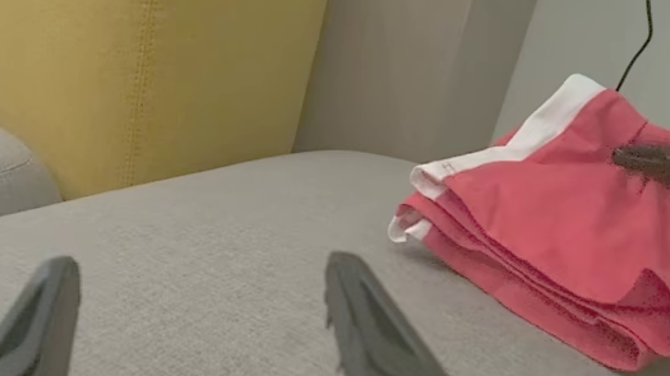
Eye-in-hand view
Not the pixel distance, the real one: how far is the point at (x=332, y=112) from the point at (x=594, y=27)? A rough figure will do. Use a full sentence.
Taking depth into account, the point at (x=332, y=112) and the point at (x=594, y=27) are 330 millimeters apart.
Is the point at (x=590, y=36) nearer the camera than the point at (x=472, y=288), or is it the reverse? Use a full sentence.
The point at (x=590, y=36) and the point at (x=472, y=288) differ in depth, and the closer of them is the point at (x=472, y=288).
How far into the scene is the point at (x=594, y=27), counting from the camera? A rough figure will do. Use a full sentence.
The depth at the point at (x=594, y=27) is 813 millimeters.
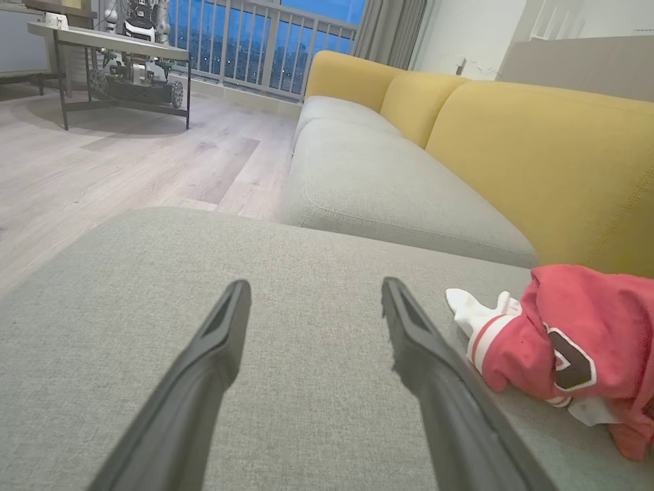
Not the pixel distance, the real one: how far is the point at (x=304, y=398) from the point at (x=217, y=172)? A rough figure will do. Use a full sentence.
Taking depth into account, the point at (x=304, y=398) and the point at (x=217, y=172) are 1426 millimeters apart.
Is the point at (x=473, y=144) nearer the camera than the point at (x=304, y=398), or is it the reverse? Use a full sentence.
The point at (x=473, y=144) and the point at (x=304, y=398) differ in depth, and the closer of them is the point at (x=304, y=398).
How far into the scene is the point at (x=395, y=36), counting from the camera? A rough figure will do. Use a full sentence.
The depth at the point at (x=395, y=36) is 2853 millimeters.
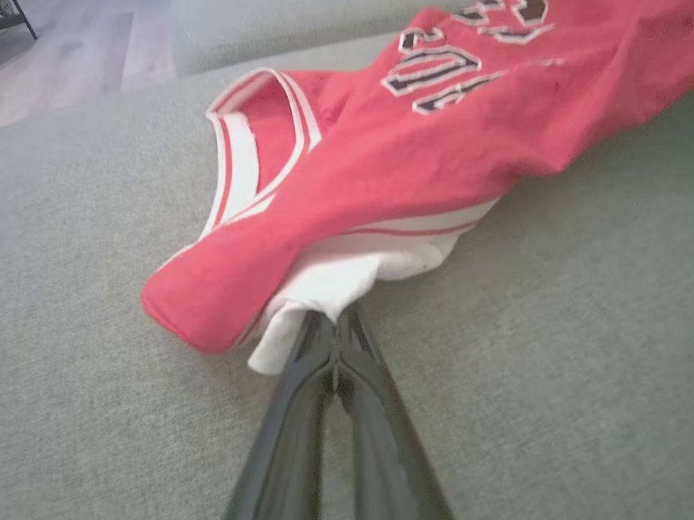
Not the pixel distance, the real one: how far is the point at (x=7, y=54) from the point at (x=228, y=378)? A rough figure will do. Use a full sentence.
Taking depth into account, the point at (x=7, y=54) and the point at (x=228, y=378) are 2034 millimeters apart.
Is the point at (x=345, y=179) nearer the camera than the point at (x=76, y=329), or is it the reverse? Use a full sentence.
The point at (x=345, y=179) and the point at (x=76, y=329) differ in depth, and the closer of them is the point at (x=345, y=179).
How far into the scene is the point at (x=471, y=112), counting from the camera? A rough figure will do. Use a full sentence.
The depth at the point at (x=471, y=112) is 142 millimeters.
